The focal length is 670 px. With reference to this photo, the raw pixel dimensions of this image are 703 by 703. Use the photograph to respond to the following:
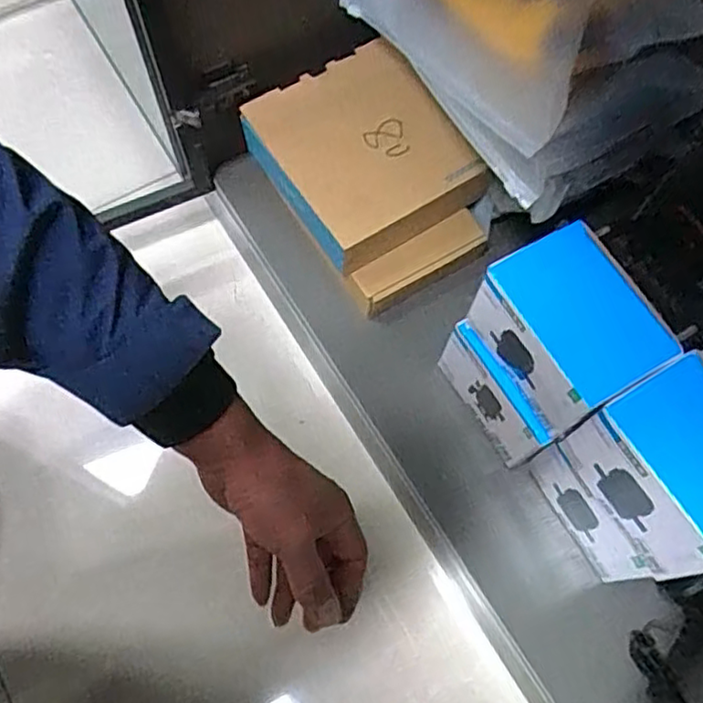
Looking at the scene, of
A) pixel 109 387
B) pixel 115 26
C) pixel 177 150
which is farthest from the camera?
pixel 115 26

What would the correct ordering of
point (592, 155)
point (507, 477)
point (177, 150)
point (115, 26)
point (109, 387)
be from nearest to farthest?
point (109, 387)
point (592, 155)
point (507, 477)
point (177, 150)
point (115, 26)

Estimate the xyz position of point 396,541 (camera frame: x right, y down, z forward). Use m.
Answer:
(0.045, 0.190, 0.671)

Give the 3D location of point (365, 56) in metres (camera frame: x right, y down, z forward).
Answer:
(0.013, -0.270, 0.613)

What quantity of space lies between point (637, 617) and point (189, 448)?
389 millimetres

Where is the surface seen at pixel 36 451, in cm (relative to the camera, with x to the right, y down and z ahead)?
(-32.4, 10.3, 68.8)

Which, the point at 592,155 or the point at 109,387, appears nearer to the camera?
the point at 109,387

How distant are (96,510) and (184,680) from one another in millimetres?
186

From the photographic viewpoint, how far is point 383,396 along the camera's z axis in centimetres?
67.1

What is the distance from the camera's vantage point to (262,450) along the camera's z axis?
0.433 m

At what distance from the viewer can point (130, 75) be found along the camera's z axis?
1084mm

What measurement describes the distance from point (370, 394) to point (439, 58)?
0.317 metres

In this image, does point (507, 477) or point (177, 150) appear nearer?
point (507, 477)

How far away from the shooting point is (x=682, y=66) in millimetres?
498

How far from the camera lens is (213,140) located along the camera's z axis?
2.121ft

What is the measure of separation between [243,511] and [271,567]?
0.245 ft

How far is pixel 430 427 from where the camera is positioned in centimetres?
64.9

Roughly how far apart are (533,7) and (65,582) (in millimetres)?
642

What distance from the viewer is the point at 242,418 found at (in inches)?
16.75

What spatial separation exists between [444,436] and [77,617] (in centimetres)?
38.8

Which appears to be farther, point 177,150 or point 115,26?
point 115,26

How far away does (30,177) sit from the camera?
0.353 m

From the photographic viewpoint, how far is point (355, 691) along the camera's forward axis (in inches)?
24.39
